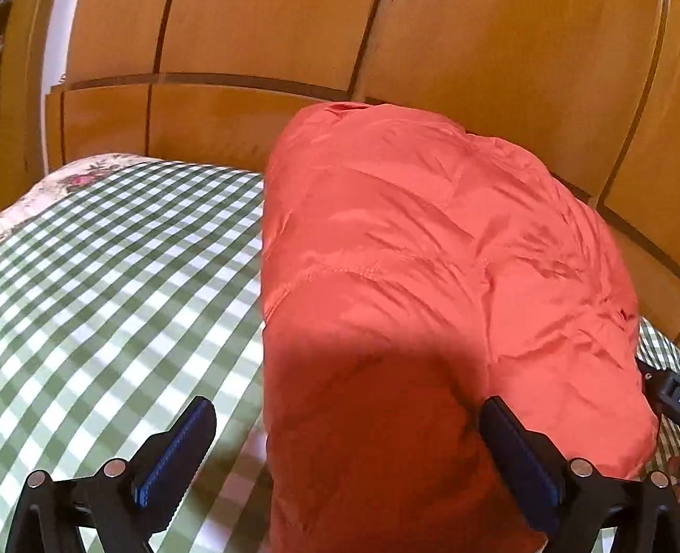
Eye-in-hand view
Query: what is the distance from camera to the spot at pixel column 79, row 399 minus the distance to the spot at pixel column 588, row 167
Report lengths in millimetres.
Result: -200 mm
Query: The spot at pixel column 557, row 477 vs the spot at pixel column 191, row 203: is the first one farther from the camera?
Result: no
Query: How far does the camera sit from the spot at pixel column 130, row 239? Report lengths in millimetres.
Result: 264 mm
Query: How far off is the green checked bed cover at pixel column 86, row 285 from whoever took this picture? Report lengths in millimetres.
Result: 202 mm
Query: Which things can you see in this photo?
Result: I can see a puffy red fabric item, a green and white checked cover, some floral fabric, wooden panels and dark gripper fingers.
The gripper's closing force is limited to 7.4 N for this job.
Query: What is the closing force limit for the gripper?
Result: The closing force limit is 7.4 N.
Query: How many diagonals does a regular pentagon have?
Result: A regular pentagon has five diagonals.
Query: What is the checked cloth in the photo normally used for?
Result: It is normally used to cover a bed or another soft surface.
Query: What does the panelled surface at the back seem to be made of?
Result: It seems to be made of wood.
